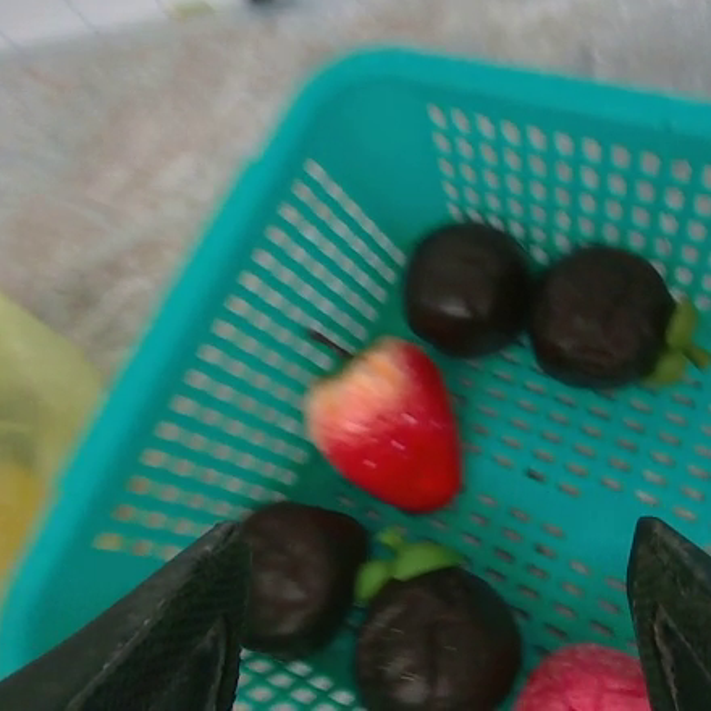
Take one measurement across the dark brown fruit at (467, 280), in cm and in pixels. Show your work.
Real span ≈ 5.6 cm
Edge pixels: (467, 223), (467, 356)
Span in pixels = 356 − 223 = 133 px
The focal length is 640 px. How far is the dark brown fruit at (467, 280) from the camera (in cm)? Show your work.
Depth = focal length × real span ÷ span in pixels = 640 × 5.6 ÷ 133 = 26.9 cm
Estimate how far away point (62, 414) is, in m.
0.33
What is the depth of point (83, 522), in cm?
21.0
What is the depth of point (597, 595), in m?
0.25
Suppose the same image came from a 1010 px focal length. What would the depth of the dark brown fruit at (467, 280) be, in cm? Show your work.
Depth = focal length × real span ÷ span in pixels = 1010 × 5.6 ÷ 133 = 42.5 cm
